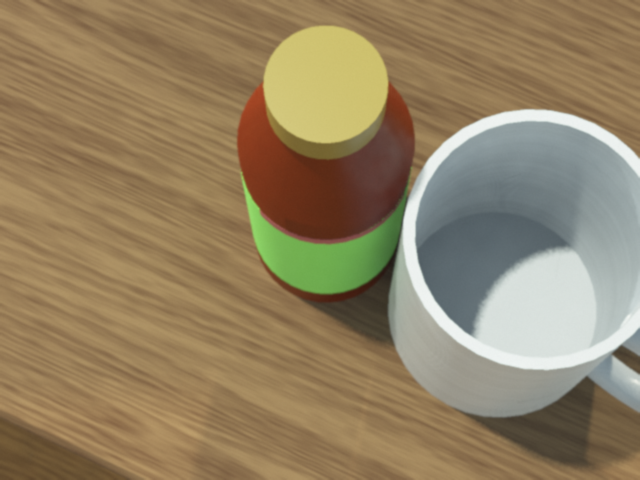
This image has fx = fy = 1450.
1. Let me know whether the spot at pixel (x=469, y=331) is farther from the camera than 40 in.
No.
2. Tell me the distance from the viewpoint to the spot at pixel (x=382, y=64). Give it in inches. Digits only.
13.8
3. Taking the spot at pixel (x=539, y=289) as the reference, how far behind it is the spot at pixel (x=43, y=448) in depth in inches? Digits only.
32.1
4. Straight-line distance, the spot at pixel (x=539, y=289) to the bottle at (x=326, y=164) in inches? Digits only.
5.5
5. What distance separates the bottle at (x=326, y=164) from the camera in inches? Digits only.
14.4
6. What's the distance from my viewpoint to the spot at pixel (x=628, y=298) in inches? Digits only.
16.6
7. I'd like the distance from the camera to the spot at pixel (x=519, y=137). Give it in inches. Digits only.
16.1
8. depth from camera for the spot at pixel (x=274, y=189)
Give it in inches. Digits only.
15.0
